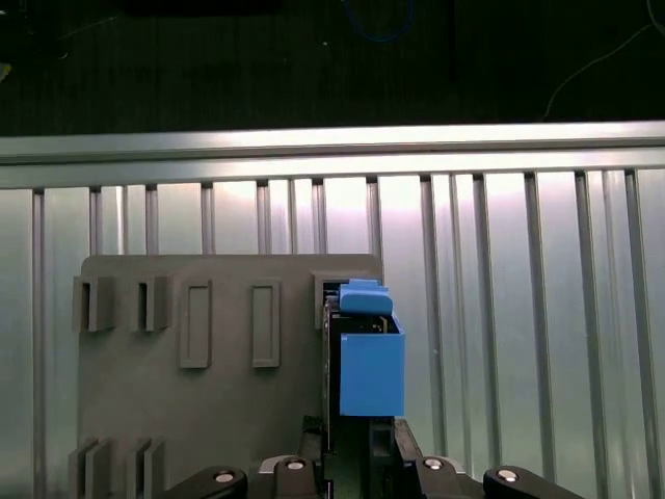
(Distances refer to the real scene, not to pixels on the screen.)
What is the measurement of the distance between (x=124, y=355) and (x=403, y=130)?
0.25 metres

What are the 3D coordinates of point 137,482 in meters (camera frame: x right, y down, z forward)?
(-0.124, 0.144, 0.257)

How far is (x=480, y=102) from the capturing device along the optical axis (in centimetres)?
111.5

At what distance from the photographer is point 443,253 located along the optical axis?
11.79 inches

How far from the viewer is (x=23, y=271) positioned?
281mm

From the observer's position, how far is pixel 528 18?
1.14 meters

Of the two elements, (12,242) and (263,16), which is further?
(263,16)

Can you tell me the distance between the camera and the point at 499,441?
0.968ft

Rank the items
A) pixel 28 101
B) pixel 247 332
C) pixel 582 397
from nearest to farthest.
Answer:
pixel 247 332 → pixel 582 397 → pixel 28 101

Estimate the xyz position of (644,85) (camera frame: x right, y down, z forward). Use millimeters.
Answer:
(883, -479, 1152)

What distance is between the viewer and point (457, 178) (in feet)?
0.99

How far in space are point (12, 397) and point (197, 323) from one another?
0.458 feet

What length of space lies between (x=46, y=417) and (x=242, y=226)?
0.19 m

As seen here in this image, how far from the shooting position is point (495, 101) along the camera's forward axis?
3.667 ft

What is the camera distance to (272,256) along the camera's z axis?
0.28 m

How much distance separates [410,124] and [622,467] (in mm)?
949

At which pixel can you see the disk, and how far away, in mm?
[366, 364], 113 mm

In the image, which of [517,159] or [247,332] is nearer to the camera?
[247,332]
